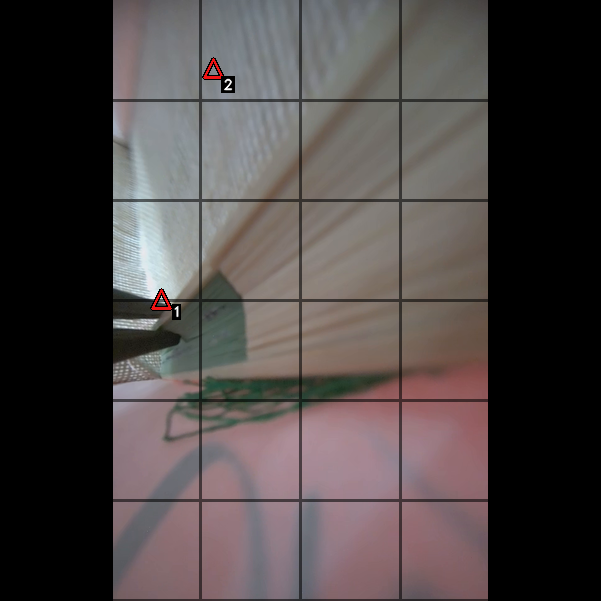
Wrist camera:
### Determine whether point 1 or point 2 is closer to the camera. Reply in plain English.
That would be point 2.

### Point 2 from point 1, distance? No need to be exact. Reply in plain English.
~15 centimetres

